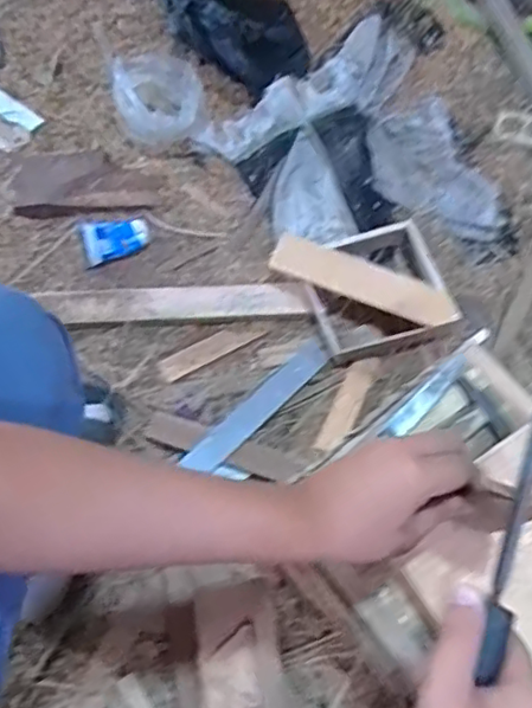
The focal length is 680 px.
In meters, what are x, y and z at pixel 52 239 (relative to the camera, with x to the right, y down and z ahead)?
(-0.322, -0.174, 1.051)

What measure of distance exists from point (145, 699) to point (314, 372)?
17.63 inches

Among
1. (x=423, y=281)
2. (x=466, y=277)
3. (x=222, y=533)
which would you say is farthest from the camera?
(x=466, y=277)

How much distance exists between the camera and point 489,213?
104.9 cm

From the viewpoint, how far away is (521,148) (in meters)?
1.129

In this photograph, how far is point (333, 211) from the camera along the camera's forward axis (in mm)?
1035

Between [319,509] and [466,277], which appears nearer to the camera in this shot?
[319,509]

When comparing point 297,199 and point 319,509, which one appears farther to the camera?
point 297,199

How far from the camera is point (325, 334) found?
98.8 cm

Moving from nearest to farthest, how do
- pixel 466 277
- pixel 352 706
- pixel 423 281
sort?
pixel 352 706
pixel 423 281
pixel 466 277

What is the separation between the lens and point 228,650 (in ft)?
2.378

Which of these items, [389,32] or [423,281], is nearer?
[423,281]

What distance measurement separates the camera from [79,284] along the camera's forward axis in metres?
1.016

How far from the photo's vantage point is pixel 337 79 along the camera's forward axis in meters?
1.012

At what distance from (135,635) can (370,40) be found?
0.932 m

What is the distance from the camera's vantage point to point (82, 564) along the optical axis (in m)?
0.400

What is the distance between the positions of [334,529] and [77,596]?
519mm

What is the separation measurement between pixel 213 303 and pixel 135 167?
28.8cm

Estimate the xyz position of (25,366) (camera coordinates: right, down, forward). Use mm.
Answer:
(-156, 8, 458)

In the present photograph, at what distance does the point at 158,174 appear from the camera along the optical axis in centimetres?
108.4

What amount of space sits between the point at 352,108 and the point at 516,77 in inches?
14.84

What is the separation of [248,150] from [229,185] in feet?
0.199

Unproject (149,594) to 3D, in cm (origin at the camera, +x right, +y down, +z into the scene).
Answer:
(-13.6, 28.3, 82.9)
